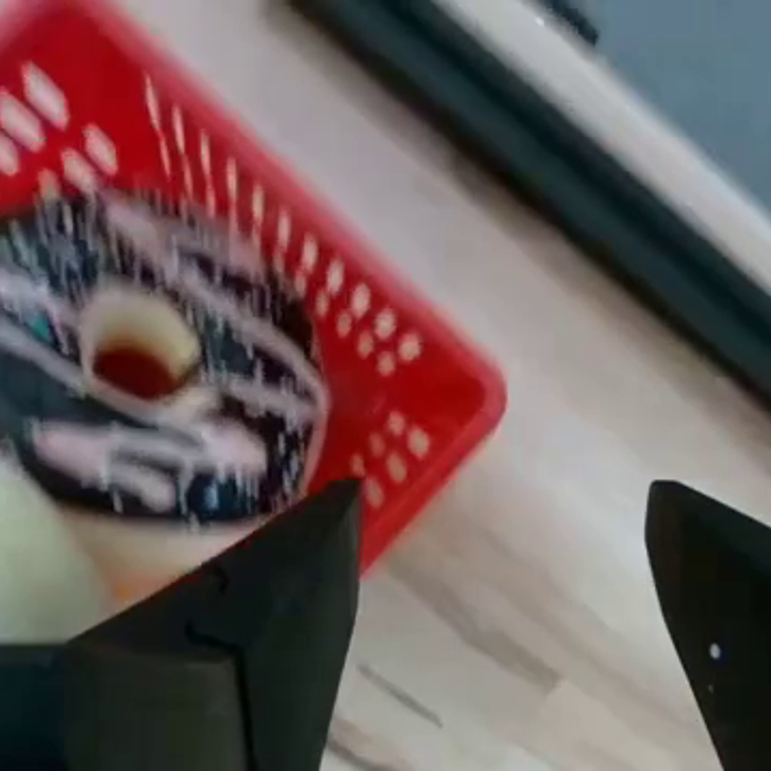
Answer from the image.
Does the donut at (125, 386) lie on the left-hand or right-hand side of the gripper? left
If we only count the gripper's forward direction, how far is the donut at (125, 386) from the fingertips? 0.9 inches
